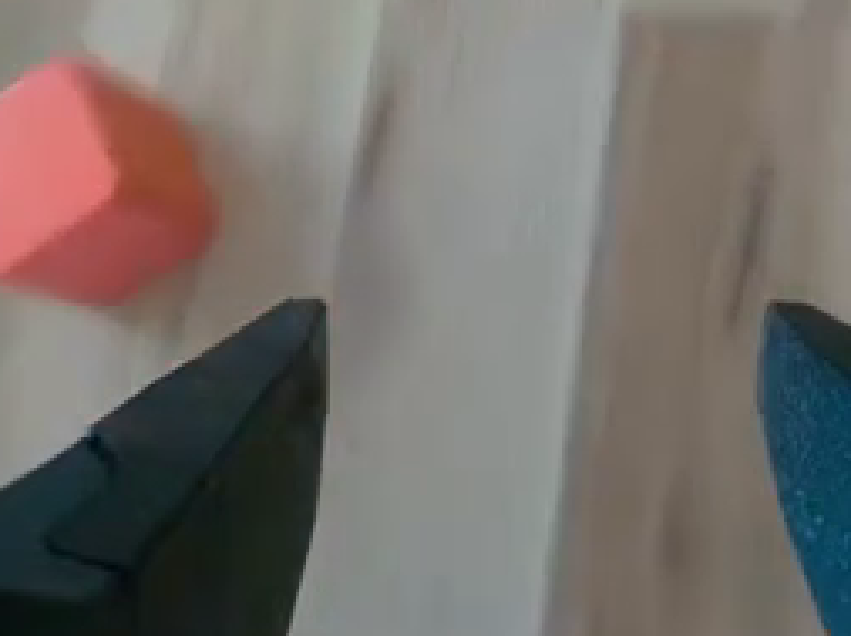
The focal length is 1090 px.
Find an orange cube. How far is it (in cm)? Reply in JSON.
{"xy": [85, 206], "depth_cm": 17.2}
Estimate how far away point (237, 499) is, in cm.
7.5
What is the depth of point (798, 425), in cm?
9.6
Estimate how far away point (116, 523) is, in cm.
6.3
